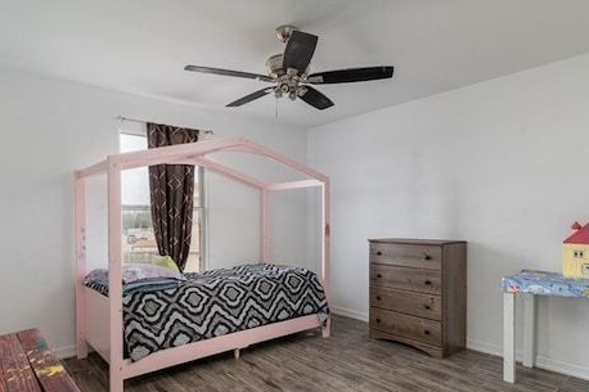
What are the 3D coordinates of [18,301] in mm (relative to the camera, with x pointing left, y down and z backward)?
(2326, 895, -3085)

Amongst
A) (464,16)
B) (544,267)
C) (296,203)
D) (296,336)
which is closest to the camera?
(464,16)

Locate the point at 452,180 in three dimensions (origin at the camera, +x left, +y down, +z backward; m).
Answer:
(-1.57, -0.14, -3.73)

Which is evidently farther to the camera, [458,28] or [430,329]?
[430,329]

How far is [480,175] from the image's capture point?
3.52 m

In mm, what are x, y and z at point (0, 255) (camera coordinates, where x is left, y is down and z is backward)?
(2419, 494, -3041)

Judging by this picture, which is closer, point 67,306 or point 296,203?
point 67,306

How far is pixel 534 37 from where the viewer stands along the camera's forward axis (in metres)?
2.67

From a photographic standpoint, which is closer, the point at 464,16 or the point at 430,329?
the point at 464,16

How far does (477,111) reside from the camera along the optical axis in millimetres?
3556

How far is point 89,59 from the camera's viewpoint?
2967 millimetres

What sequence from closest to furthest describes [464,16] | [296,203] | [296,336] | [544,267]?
[464,16]
[544,267]
[296,336]
[296,203]

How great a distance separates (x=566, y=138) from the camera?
9.92 feet

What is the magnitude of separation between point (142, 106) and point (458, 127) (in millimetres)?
3171

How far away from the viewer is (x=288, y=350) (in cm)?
346

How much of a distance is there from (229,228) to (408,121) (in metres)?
2.37

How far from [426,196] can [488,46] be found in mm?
1571

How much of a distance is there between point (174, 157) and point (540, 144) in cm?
300

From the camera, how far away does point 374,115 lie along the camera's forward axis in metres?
4.47

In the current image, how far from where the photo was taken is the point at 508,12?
2.34 meters

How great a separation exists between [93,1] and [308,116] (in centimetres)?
278

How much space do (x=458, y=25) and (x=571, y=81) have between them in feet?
4.17

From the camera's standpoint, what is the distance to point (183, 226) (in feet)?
13.1
